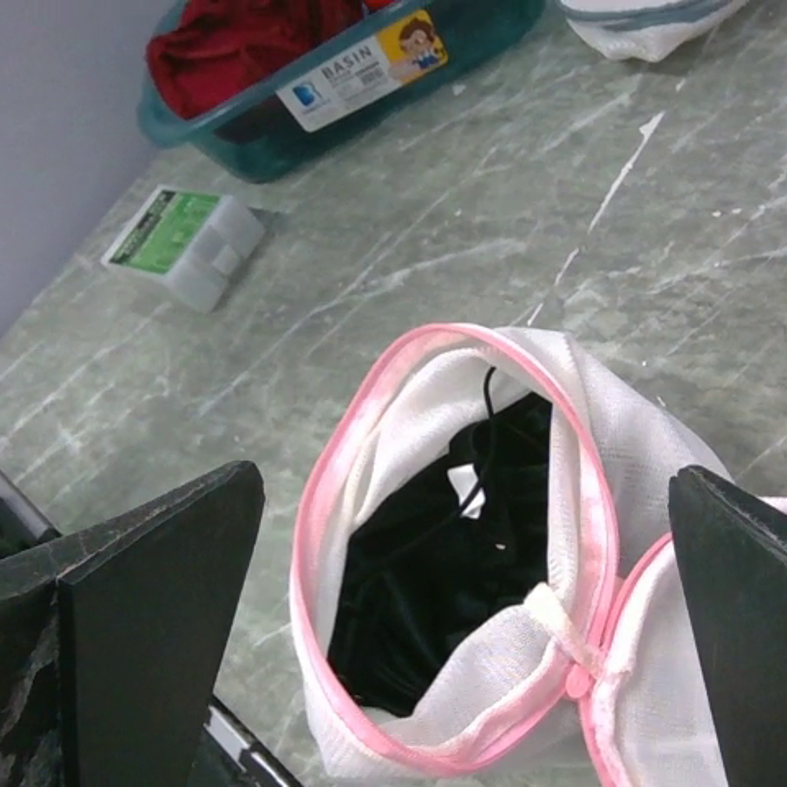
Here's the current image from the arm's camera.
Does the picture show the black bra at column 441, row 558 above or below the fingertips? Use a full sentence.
The black bra at column 441, row 558 appears below the fingertips in the picture.
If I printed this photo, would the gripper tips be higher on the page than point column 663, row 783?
Yes.
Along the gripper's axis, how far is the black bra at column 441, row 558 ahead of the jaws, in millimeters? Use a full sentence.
Measured along the approach axis, the fingertips are short of the black bra at column 441, row 558 by 58 mm.
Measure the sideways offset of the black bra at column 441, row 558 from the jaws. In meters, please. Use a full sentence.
Centering the tool tip on the black bra at column 441, row 558 calls for a sideways translation of 0.016 m left.
